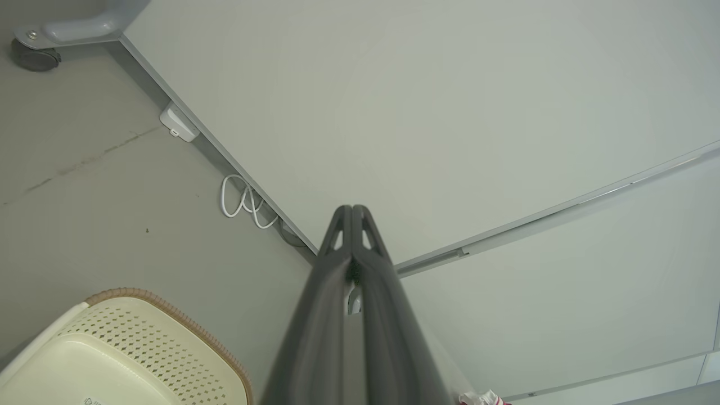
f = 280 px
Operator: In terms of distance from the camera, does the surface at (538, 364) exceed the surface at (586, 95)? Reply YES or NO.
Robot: YES
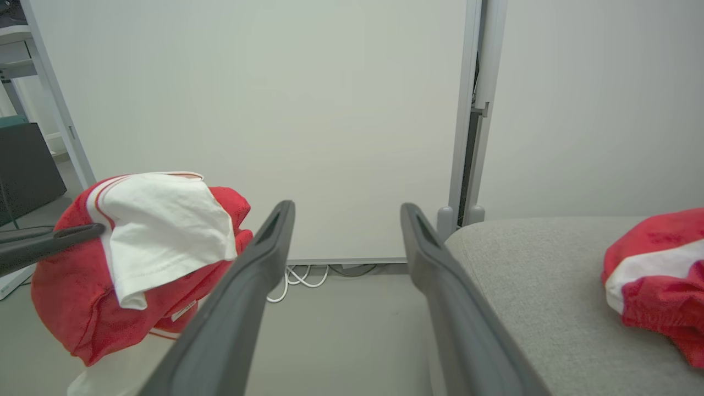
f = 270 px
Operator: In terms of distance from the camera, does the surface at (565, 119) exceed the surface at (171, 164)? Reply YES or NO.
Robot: NO
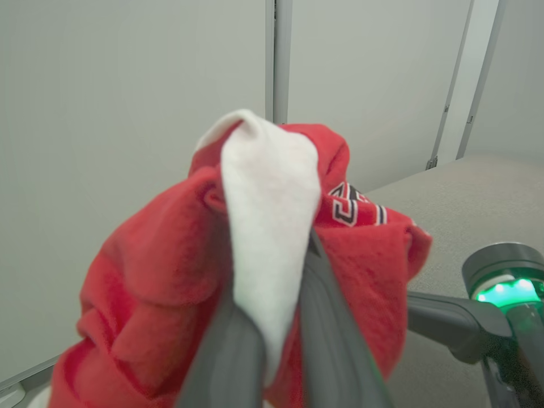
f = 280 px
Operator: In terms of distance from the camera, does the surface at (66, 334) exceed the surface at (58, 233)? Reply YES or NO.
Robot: YES
